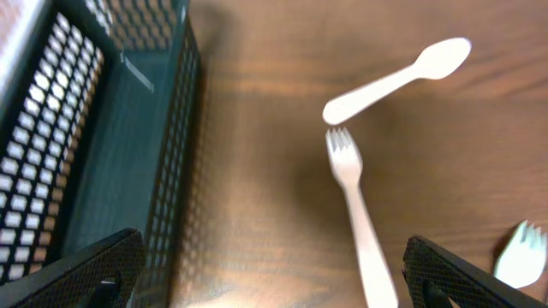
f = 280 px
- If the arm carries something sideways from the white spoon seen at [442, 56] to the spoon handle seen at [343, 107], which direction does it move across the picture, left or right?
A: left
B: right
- A
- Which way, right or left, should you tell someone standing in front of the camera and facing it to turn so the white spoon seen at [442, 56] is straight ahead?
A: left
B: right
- A
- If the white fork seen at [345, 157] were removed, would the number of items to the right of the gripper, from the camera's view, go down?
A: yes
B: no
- A
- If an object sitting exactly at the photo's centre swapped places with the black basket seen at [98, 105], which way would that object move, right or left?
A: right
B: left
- B
